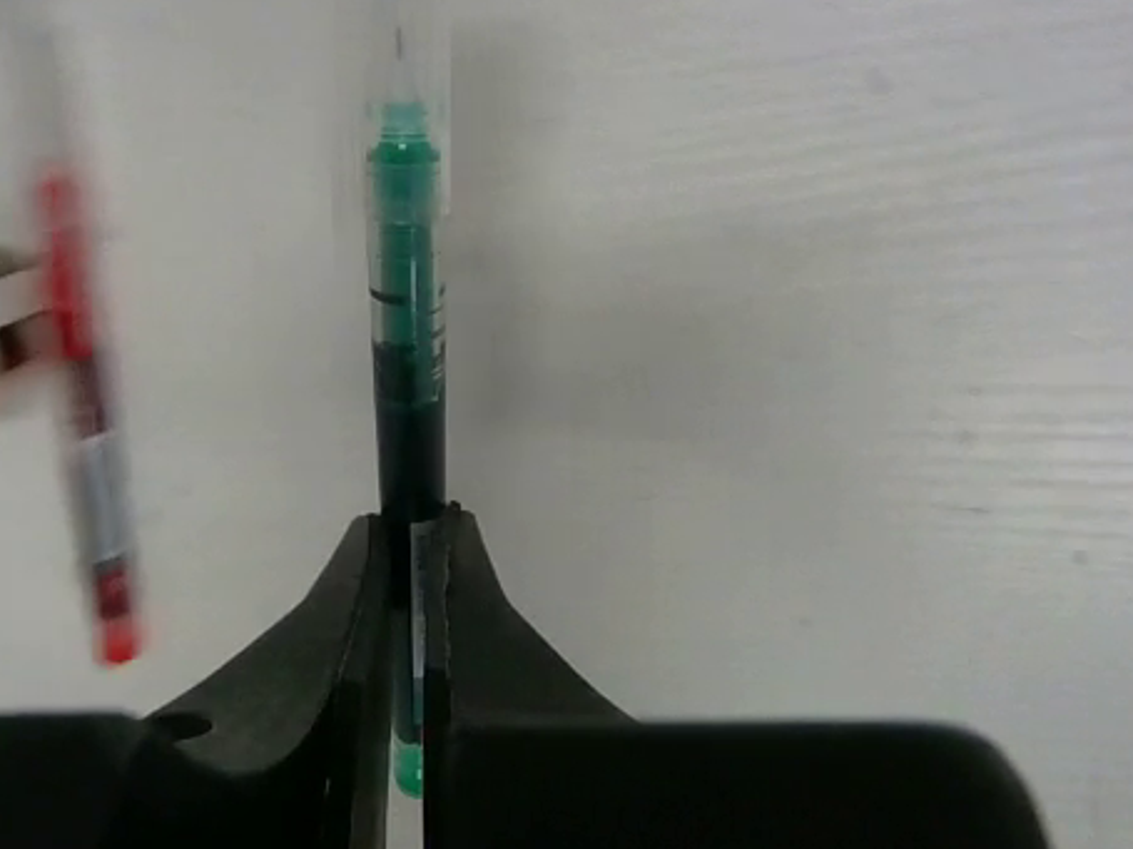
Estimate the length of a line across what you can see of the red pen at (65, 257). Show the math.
Actual size ≈ 14.6 cm
Edge pixels: (35, 33), (121, 662)
Size in pixels = sqrt((121 - 35)^2 + (662 - 33)^2) = 635 px
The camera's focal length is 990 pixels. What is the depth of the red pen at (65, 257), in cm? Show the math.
Distance from the camera = focal length * actual size / size in pixels = 990 * 14.6 / 635 = 22.8 cm
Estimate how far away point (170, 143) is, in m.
0.196
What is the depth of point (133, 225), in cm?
20.4
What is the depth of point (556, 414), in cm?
19.3
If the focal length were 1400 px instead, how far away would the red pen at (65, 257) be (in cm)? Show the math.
Distance from the camera = focal length * actual size / size in pixels = 1400 * 14.6 / 635 = 32.2 cm
